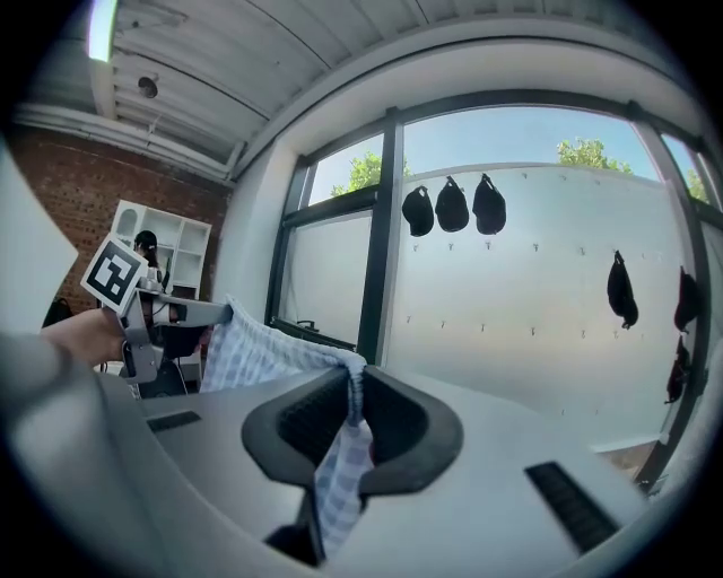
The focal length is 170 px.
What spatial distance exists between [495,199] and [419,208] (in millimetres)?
331

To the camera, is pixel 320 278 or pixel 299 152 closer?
pixel 320 278

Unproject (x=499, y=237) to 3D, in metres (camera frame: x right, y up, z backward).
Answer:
(0.554, 0.185, -0.546)

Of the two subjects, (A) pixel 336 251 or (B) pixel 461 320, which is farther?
(A) pixel 336 251

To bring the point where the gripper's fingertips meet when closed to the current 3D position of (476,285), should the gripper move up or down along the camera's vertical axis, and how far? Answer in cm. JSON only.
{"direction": "up", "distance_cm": 5.1}

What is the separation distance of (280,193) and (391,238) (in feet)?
3.606

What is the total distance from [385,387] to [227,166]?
2331 millimetres

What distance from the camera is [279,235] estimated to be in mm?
1267

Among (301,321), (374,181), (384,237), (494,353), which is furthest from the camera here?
(301,321)

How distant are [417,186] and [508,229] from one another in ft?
1.531

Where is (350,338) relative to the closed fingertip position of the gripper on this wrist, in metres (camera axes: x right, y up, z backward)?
(-0.035, -0.214, -0.718)

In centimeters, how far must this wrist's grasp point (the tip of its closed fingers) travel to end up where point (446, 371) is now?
68.3

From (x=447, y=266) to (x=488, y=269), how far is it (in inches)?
6.37

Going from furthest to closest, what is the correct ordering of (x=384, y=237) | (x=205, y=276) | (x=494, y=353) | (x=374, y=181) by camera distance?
(x=205, y=276), (x=374, y=181), (x=384, y=237), (x=494, y=353)

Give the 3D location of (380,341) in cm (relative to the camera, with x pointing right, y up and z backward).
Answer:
(8.9, -24.2, -69.9)

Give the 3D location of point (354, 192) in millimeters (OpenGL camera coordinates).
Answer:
(-28, 525, -900)

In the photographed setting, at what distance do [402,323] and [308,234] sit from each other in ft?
2.839

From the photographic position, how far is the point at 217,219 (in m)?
1.648

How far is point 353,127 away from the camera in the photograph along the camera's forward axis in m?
1.007

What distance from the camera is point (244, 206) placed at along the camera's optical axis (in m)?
1.254

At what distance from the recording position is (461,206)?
62.6 centimetres

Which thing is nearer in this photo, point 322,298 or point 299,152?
point 322,298

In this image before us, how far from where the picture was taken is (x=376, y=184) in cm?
82.6

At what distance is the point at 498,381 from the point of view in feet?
1.582

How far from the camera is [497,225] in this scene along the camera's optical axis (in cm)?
54.5

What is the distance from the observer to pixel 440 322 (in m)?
0.649

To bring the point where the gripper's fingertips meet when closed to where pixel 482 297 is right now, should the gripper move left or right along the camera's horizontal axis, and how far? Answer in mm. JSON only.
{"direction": "right", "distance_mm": 479}
